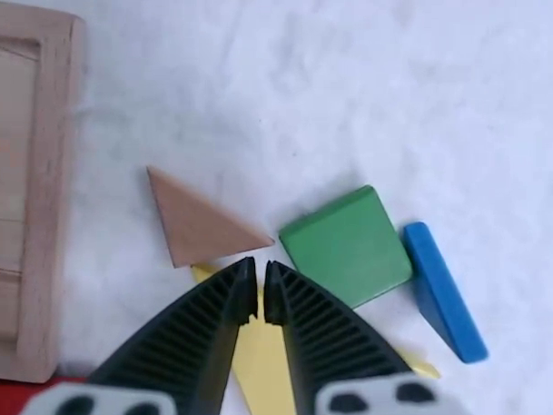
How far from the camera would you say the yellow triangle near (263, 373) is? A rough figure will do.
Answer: 14 centimeters
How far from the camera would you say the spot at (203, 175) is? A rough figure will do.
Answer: 14 centimeters
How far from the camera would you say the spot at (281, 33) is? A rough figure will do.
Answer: 13 centimeters
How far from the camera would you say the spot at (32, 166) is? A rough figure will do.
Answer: 13 centimeters
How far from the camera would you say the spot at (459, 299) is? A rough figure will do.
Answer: 13 centimeters
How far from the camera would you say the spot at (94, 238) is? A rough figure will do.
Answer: 14 centimeters
